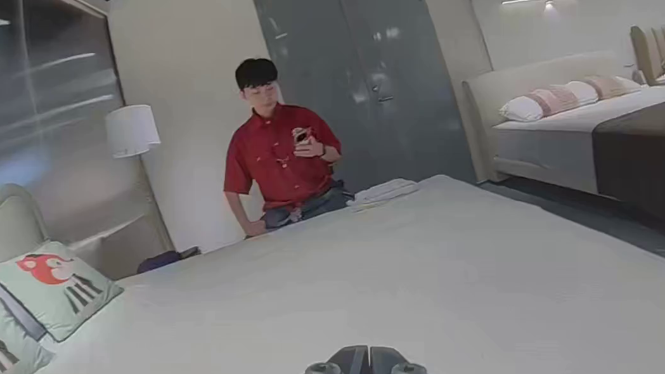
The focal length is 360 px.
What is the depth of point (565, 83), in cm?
287.7
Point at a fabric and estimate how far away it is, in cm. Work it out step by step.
Location: (261, 155)
Edges: (230, 141), (331, 174)
Size in the image = √((331 − 230)² + (174 − 141)²) = 106 px
Physical size ≈ 53.2 cm
Depth = focal length × physical size ÷ size in the image = 360 × 53.2 ÷ 106 = 180.7 cm
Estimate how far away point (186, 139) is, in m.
2.786
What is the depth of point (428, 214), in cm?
105.6
